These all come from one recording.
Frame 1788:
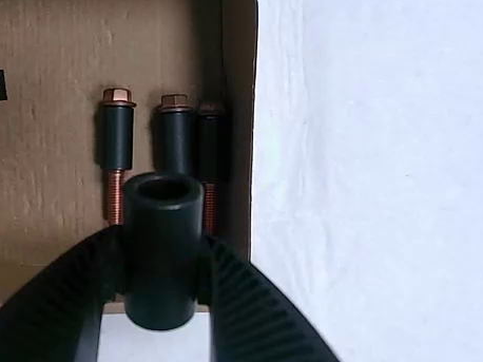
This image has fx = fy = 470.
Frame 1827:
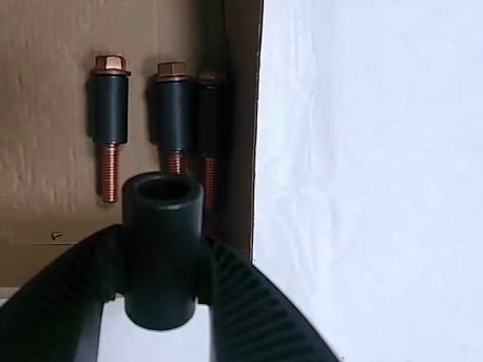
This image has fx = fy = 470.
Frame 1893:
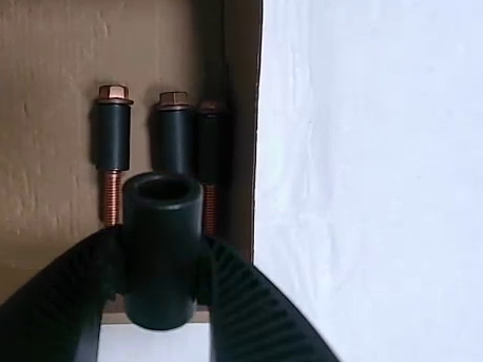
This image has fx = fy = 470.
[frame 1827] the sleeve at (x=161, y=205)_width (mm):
21
